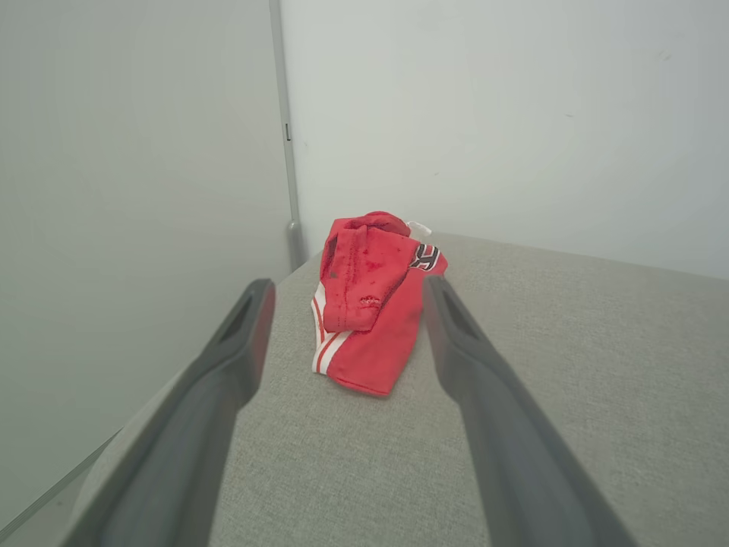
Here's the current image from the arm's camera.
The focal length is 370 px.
farther from lens, point <603, 267> or the garment at <368, 320>: Point <603, 267>
camera range to point <218, 289>: 27.8 inches
distance point <98, 272> to the garment at <368, 320>: 16.1 inches
farther one between point <626, 114> and point <547, 184>: Point <547, 184>
Distance (point <603, 267>, point <712, 372>): 7.1 inches
